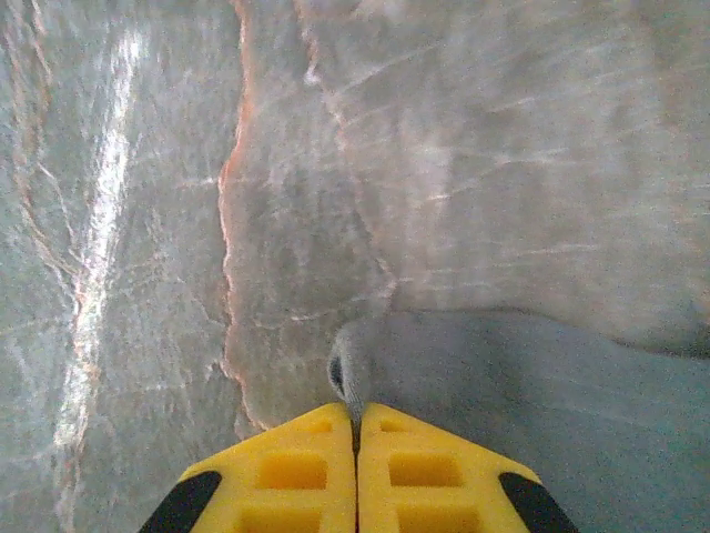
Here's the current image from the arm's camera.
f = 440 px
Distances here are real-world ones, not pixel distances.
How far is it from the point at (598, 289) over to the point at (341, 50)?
8.4 centimetres

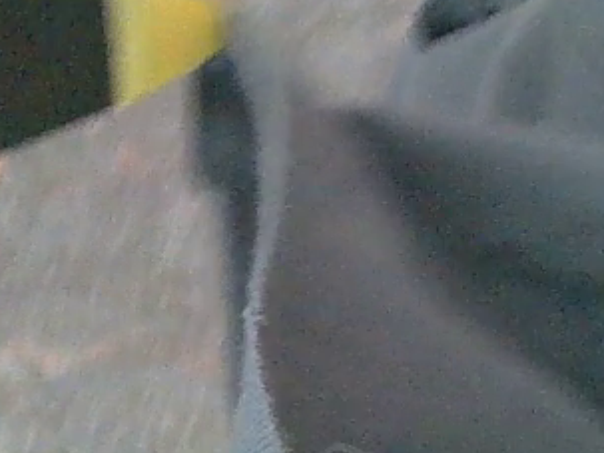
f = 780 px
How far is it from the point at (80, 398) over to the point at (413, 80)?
30.0 centimetres

